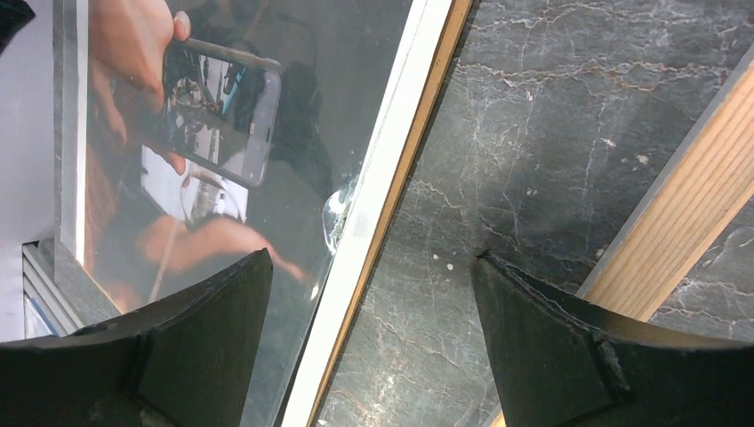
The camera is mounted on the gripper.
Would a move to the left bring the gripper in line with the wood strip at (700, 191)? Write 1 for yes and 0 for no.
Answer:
0
